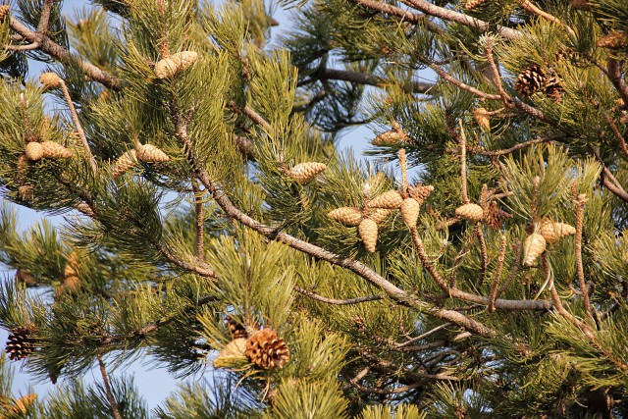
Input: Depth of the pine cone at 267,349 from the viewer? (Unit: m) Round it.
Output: 1.75 metres
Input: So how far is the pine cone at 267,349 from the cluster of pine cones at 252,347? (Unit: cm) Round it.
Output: 2 centimetres
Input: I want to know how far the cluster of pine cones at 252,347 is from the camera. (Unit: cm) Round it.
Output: 174 centimetres
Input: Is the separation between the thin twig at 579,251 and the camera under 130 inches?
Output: Yes
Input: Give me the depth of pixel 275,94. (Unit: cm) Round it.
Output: 210 centimetres
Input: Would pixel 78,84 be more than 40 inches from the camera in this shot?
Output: Yes
